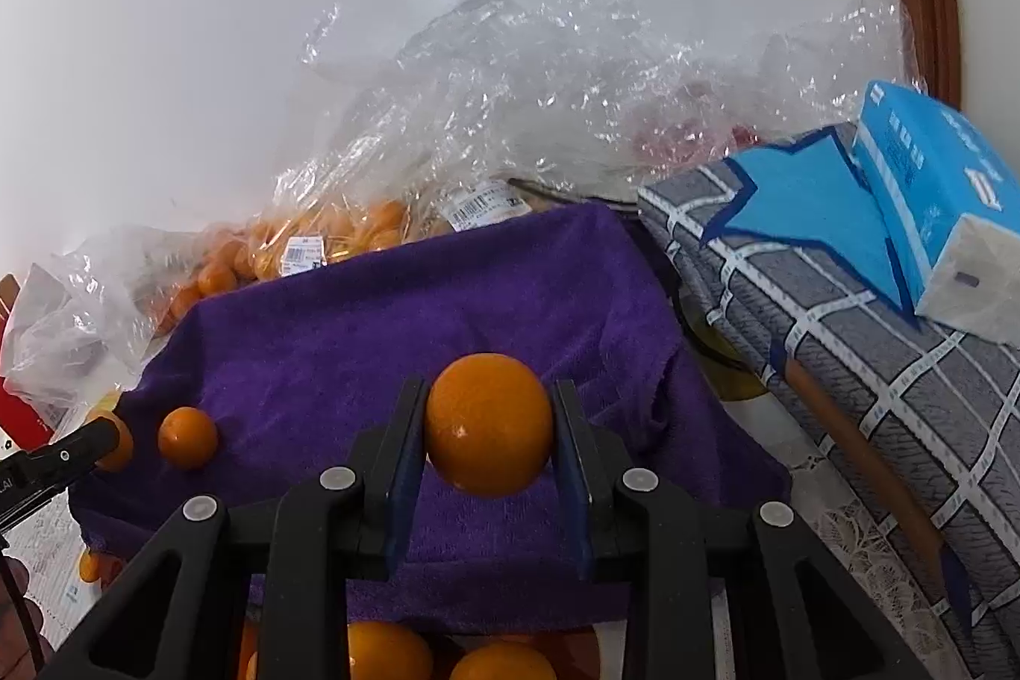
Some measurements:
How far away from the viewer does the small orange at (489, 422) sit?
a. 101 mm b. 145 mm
a. 101 mm

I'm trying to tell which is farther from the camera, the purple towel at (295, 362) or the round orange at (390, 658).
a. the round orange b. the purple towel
b. the purple towel

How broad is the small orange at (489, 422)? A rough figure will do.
30 mm.

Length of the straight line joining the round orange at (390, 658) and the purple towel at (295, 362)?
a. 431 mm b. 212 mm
b. 212 mm

